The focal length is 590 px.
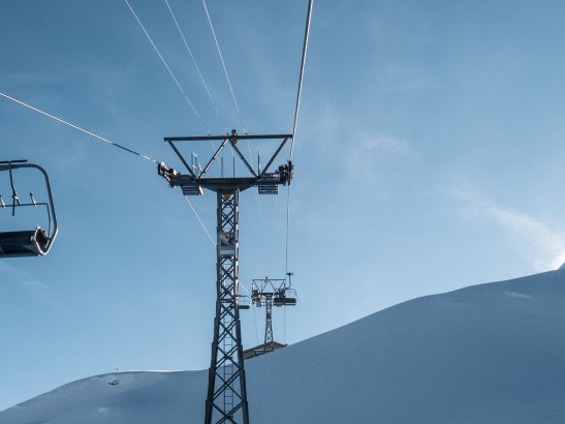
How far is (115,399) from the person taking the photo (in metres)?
31.9

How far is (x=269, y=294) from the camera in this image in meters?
47.1

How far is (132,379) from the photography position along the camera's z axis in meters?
45.7

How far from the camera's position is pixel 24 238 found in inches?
304

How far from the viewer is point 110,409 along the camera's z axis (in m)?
30.3

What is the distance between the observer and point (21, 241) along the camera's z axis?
7.75 m

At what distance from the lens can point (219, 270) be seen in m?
15.8
